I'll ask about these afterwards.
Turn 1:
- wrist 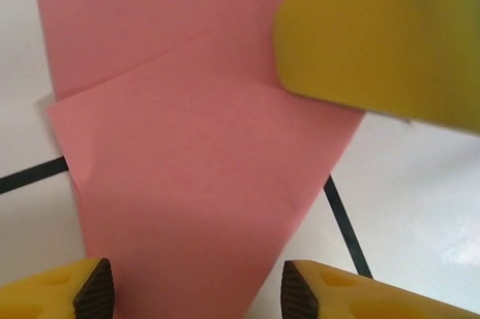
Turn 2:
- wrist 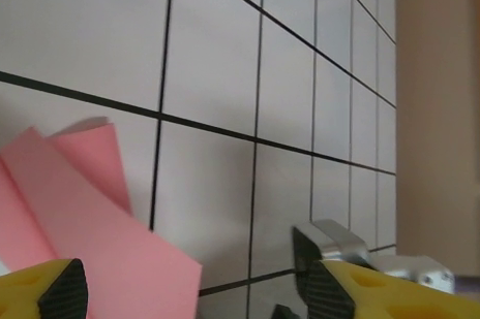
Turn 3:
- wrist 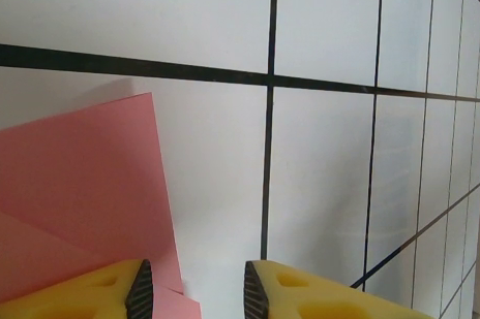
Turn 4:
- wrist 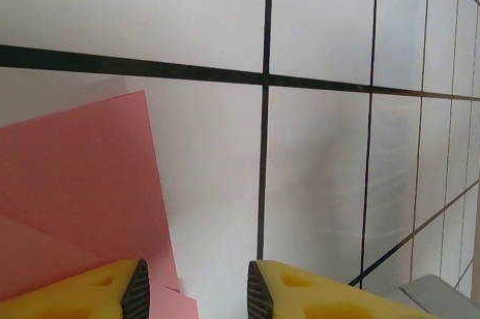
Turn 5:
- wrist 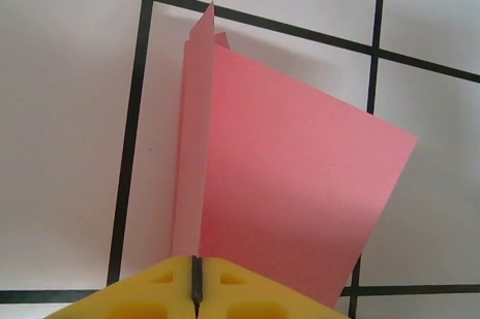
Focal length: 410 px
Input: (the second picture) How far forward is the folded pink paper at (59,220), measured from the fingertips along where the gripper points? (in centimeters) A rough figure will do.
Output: 7 centimetres
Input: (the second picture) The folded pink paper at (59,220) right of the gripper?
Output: Nope
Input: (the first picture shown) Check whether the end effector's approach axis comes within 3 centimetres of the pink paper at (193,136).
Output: Yep
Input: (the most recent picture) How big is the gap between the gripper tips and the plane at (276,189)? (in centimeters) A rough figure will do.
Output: 5 centimetres
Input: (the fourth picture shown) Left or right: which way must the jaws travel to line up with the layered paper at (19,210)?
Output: Left
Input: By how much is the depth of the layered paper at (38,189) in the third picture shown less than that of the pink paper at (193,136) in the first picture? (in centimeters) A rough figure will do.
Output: 4 centimetres
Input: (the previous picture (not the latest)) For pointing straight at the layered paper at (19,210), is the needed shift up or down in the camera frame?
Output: Up
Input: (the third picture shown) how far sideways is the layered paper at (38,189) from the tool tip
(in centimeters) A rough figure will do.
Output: Left by 3 centimetres
